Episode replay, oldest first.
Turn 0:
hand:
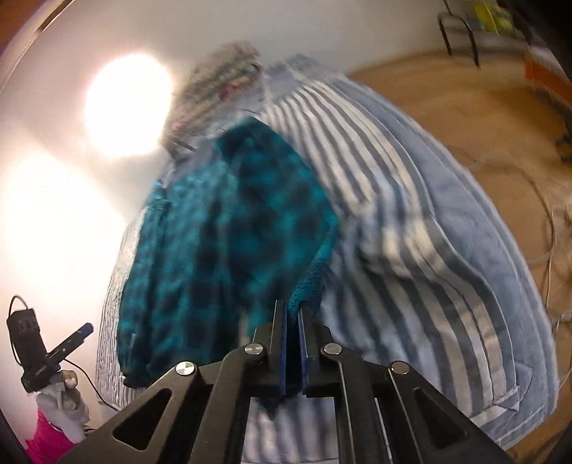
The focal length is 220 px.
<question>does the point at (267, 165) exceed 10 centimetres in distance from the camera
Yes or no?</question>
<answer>Yes</answer>
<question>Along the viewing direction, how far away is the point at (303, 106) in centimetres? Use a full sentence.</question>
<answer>Along the camera's viewing axis, the point at (303, 106) is 45.7 centimetres out.</answer>
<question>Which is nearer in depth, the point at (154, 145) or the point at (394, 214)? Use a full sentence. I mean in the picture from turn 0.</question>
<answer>The point at (154, 145) and the point at (394, 214) differ in depth, and the closer of them is the point at (394, 214).</answer>
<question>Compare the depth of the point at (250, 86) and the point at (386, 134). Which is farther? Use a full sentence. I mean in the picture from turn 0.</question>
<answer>From the camera's viewpoint, the farther of the point at (250, 86) and the point at (386, 134) is the point at (250, 86).</answer>
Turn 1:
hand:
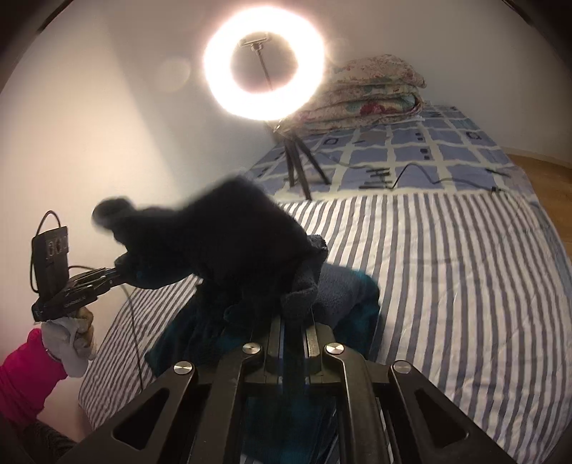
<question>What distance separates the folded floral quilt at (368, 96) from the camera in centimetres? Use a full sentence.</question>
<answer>Seen from the camera, the folded floral quilt at (368, 96) lies at a depth of 74.6 centimetres.</answer>
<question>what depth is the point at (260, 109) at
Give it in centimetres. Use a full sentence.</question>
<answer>In this image, the depth of the point at (260, 109) is roughly 45.2 centimetres.</answer>
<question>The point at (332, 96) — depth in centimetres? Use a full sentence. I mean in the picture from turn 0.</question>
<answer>Judging by eye, the point at (332, 96) is 41.0 centimetres from the camera.</answer>
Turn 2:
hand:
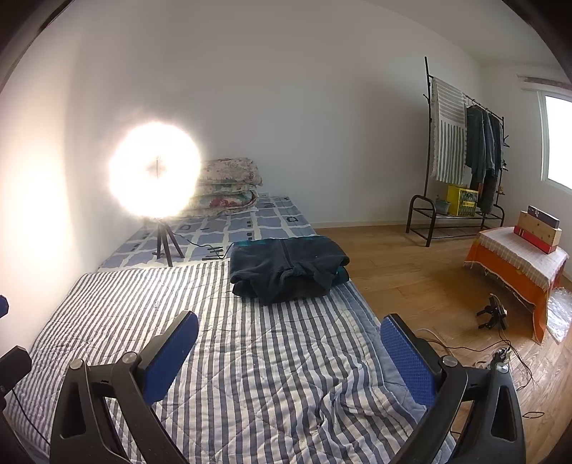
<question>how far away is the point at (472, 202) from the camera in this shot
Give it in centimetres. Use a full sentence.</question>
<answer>The camera depth at the point at (472, 202) is 163.3 centimetres.</answer>
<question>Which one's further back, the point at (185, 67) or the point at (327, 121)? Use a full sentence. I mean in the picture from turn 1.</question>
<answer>Of the point at (185, 67) and the point at (327, 121), the one farther from the camera is the point at (327, 121).</answer>
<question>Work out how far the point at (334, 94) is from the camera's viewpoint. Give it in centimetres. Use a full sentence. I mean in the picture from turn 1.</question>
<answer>The point at (334, 94) is at a depth of 79.7 centimetres.</answer>
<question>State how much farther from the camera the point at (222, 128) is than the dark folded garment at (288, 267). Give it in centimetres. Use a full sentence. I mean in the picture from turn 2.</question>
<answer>Relative to the camera, the point at (222, 128) is deeper than the dark folded garment at (288, 267) by 92.8 centimetres.</answer>
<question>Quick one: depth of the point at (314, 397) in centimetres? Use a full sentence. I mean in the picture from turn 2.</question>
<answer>The distance between the camera and the point at (314, 397) comes out to 30.0 centimetres.</answer>
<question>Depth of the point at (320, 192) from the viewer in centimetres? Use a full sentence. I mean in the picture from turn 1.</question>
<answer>The distance between the camera and the point at (320, 192) comes out to 53.6 centimetres.</answer>
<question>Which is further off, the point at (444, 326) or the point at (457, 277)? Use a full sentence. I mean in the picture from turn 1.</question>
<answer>From the camera's viewpoint, the farther of the point at (444, 326) and the point at (457, 277) is the point at (457, 277).</answer>
